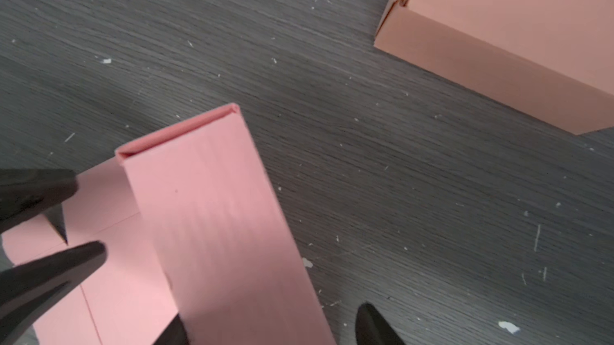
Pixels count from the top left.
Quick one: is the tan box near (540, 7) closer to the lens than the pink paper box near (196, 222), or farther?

farther

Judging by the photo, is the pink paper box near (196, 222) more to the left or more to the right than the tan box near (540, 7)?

left

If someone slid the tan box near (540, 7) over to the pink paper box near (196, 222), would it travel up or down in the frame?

down

